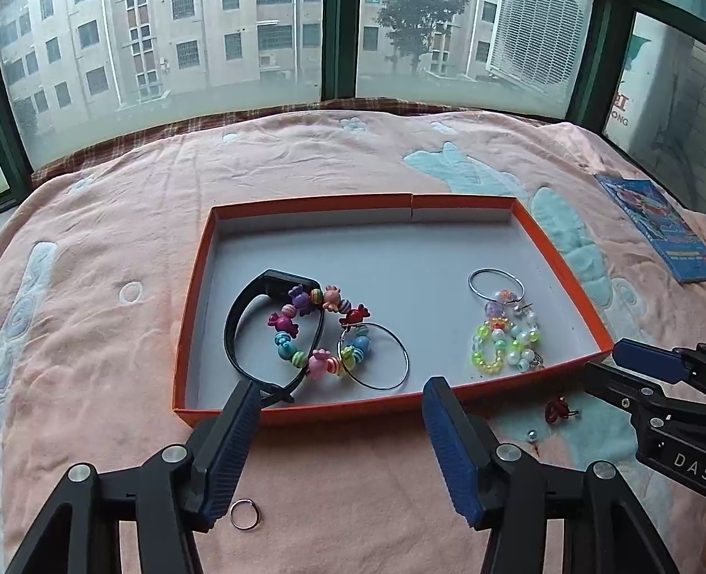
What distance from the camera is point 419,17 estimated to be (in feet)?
1.491

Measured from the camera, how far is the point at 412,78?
1.779 ft

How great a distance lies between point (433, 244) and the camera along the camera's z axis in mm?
309

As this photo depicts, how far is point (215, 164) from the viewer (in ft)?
1.290

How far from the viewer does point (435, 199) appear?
1.042ft

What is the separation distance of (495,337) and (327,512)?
0.163 meters

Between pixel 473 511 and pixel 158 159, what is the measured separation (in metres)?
0.509

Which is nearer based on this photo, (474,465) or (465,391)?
(474,465)

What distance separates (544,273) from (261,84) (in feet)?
1.629

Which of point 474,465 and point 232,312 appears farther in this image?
point 232,312

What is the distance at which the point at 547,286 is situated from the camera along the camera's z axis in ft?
0.924

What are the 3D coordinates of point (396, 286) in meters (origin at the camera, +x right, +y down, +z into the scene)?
(0.034, 0.000, 0.271)

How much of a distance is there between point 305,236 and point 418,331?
13.4cm

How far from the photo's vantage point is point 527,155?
481 mm

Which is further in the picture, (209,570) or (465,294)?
(465,294)

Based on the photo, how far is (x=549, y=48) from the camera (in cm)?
53.6

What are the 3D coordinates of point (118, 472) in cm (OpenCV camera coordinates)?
(-6.0, 4.7, 6.4)
